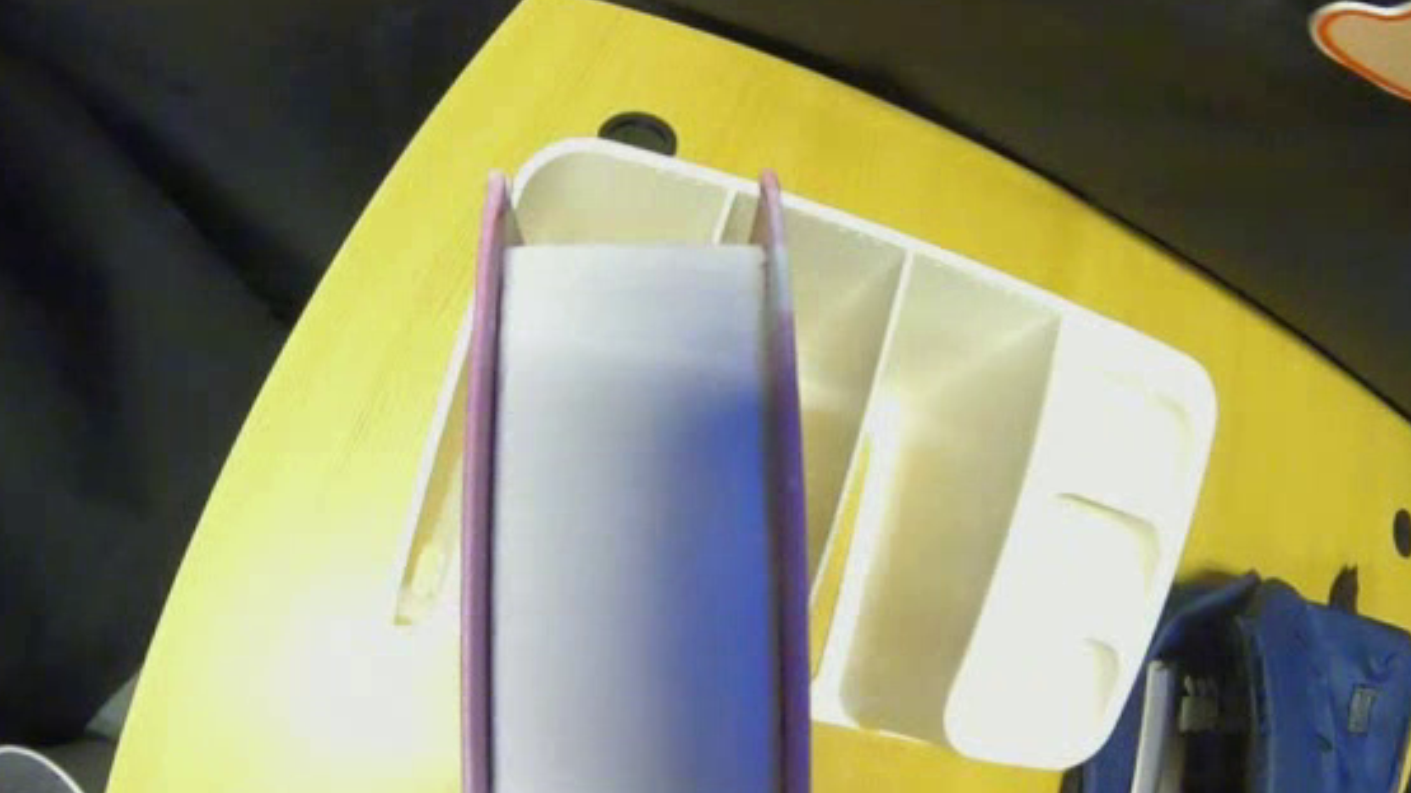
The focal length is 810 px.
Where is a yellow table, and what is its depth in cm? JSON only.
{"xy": [301, 702], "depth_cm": 43.1}
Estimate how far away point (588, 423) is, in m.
0.102
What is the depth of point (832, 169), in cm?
53.5
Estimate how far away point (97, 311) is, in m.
0.533
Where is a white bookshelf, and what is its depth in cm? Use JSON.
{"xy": [1000, 499], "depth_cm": 36.9}
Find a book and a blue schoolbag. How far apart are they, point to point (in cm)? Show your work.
Book: at (631, 651), depth ≈ 9.5 cm
Blue schoolbag: at (1280, 740), depth ≈ 38.5 cm
Offset across the image ≈ 43.1 cm
Depth offset = 38.5 - 9.5 = 29.0 cm
Straight-line distance = sqrt(offset across the image^2 + depth offset^2) = sqrt(43.1^2 + 29.0^2) = 51.9 cm
